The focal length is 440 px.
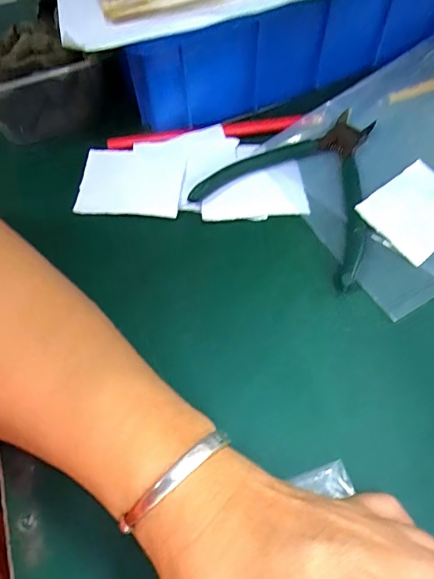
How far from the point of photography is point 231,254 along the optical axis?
0.944 feet

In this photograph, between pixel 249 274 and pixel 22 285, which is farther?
pixel 249 274

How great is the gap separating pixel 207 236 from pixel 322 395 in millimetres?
125

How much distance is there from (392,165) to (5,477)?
0.304 meters

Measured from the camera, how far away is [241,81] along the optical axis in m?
0.313

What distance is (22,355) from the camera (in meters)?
0.190

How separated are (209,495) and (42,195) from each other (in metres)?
0.398

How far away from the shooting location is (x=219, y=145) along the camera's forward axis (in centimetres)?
31.4

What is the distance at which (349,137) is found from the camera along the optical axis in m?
0.320

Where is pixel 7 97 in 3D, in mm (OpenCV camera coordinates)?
(-145, -133, 303)

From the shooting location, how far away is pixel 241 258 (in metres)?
0.285

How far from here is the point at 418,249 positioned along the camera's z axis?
27.5 cm

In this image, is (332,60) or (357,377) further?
(332,60)

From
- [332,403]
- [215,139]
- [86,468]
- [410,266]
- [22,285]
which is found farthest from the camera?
[215,139]

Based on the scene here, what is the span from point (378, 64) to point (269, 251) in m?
0.190

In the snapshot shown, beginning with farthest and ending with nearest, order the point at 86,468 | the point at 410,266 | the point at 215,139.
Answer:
the point at 215,139 → the point at 410,266 → the point at 86,468

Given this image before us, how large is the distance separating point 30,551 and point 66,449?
0.237 feet

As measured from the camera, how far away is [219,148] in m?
0.312

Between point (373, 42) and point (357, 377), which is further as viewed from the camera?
point (373, 42)

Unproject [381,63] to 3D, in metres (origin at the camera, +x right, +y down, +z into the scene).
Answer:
(0.130, -0.179, 0.348)

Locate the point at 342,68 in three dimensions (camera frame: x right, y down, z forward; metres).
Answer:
(0.097, -0.172, 0.341)

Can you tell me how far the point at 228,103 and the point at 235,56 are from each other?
42mm

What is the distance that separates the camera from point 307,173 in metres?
0.313
